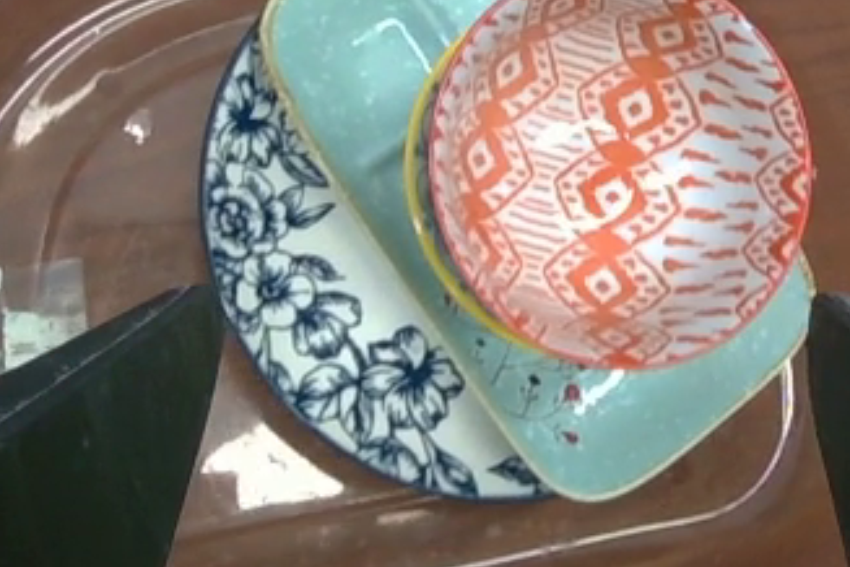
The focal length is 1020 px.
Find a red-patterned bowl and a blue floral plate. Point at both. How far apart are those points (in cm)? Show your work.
Red-patterned bowl: at (619, 167), depth: about 33.4 cm
Blue floral plate: at (321, 308), depth: about 35.2 cm
Difference across the image: about 11.4 cm
Depth difference = 35.2 - 33.4 = 1.8 cm
Total distance = sqrt(difference across the image^2 + depth difference^2) = sqrt(11.4^2 + 1.8^2) = 11.5 cm
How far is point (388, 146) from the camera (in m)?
0.36
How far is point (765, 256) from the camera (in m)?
0.31
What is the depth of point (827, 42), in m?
0.50
